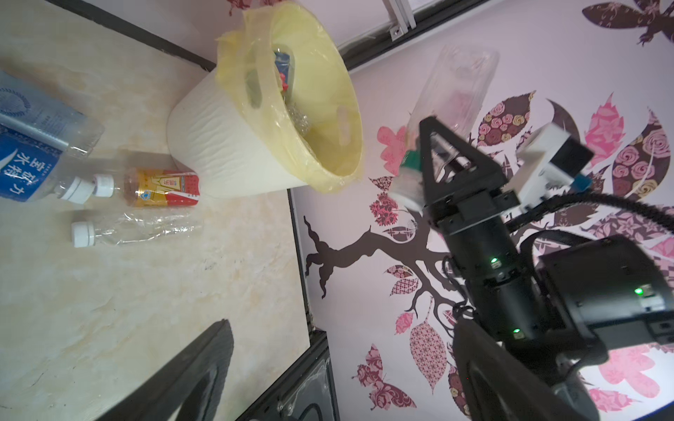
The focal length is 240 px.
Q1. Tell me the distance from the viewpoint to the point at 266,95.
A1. Approximately 286 millimeters

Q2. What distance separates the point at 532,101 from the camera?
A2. Approximately 481 millimeters

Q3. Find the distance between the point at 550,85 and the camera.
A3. Approximately 466 millimeters

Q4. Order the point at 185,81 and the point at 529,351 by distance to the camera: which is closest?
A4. The point at 529,351

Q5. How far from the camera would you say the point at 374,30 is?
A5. Approximately 599 millimeters

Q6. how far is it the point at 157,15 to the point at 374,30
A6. Approximately 467 millimeters

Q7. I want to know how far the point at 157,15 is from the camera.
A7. Approximately 446 millimeters

